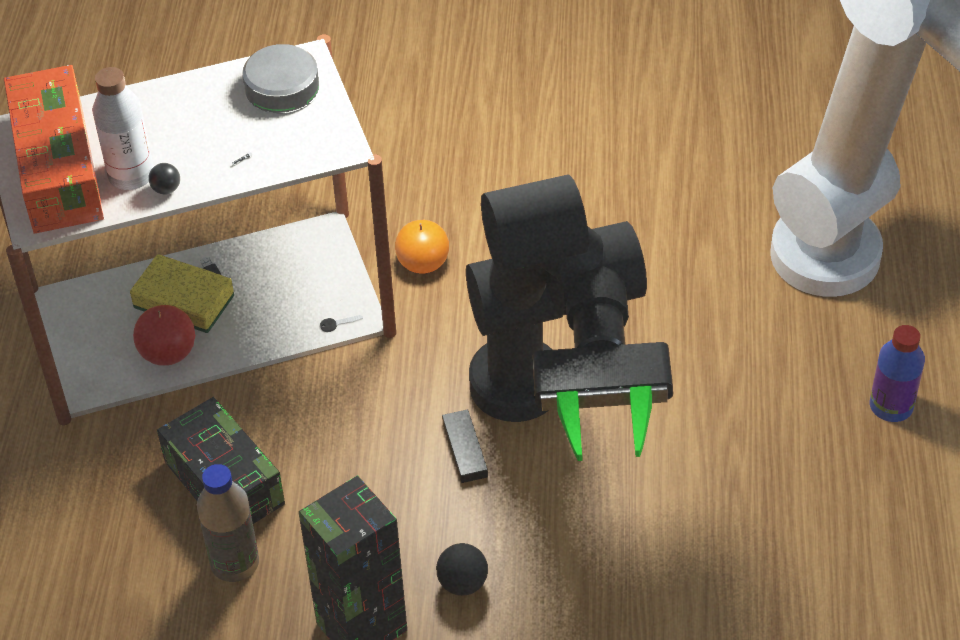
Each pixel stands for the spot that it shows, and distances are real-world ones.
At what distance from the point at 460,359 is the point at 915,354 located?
0.536m

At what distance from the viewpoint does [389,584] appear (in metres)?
2.049

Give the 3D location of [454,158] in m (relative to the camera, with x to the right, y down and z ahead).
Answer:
(-0.034, -0.212, 2.602)

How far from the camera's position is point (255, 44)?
2.756 metres

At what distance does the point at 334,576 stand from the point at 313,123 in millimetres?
533

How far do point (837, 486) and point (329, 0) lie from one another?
1.057m

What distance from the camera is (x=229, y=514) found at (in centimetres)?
209.6

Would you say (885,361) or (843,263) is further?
(843,263)

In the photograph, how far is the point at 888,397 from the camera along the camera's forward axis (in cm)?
227.6

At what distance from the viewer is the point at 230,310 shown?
2.430m

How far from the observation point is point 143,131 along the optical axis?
2121 mm

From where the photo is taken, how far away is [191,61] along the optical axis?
2736 mm

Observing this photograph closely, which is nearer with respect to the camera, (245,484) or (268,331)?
(245,484)

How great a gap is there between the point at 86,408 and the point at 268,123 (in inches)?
16.22

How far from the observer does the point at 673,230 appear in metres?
2.510

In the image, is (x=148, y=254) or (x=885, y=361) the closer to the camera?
(x=885, y=361)

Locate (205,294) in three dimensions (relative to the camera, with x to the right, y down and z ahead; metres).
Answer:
(-0.334, -0.031, 2.406)
